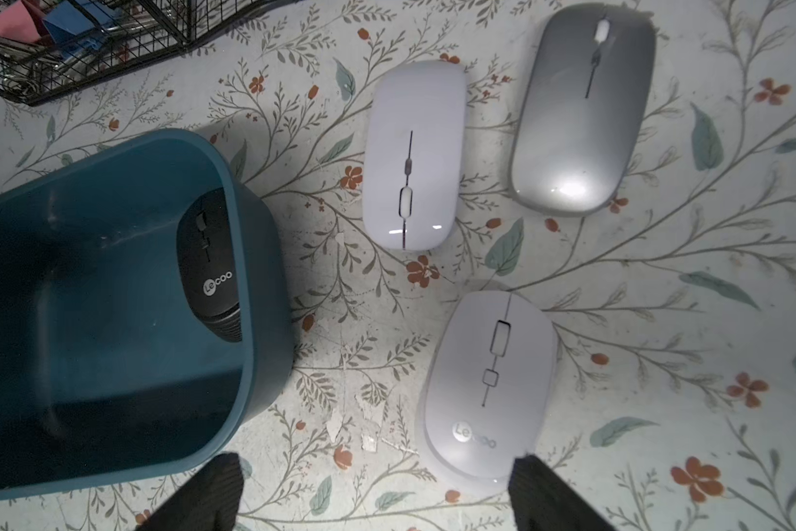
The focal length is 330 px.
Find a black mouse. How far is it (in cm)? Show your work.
Position in the image: (209, 268)
Edges: (198, 198), (215, 334)
Span in the image = sqrt((215 - 198)^2 + (334 - 198)^2) = 137 px
Physical span: about 8.4 cm
Distance from the camera = focal length * physical span / span in the image = 330 * 8.4 / 137 = 20.2 cm
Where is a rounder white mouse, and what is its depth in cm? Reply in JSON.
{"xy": [487, 388], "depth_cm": 16.0}
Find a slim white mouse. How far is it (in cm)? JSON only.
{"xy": [413, 156], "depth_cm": 18.8}
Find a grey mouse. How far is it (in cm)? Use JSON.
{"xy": [583, 110], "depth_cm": 16.8}
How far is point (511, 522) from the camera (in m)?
0.18
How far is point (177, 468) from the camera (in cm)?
14.6
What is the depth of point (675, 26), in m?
0.18
